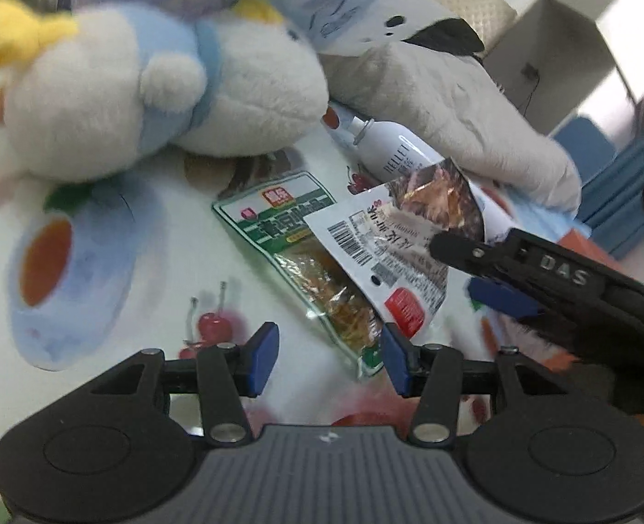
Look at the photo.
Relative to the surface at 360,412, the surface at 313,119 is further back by 4 centimeters.
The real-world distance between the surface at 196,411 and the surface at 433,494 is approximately 12 centimeters.
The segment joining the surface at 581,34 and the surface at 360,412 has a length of 224 centimeters.
